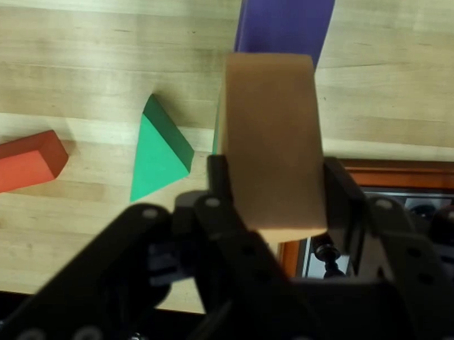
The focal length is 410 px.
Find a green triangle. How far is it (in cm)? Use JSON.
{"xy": [157, 161], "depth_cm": 36.7}
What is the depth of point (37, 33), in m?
0.356
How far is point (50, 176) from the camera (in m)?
0.391
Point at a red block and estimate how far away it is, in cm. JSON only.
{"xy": [16, 168], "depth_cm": 38.9}
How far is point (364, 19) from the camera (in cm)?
32.2
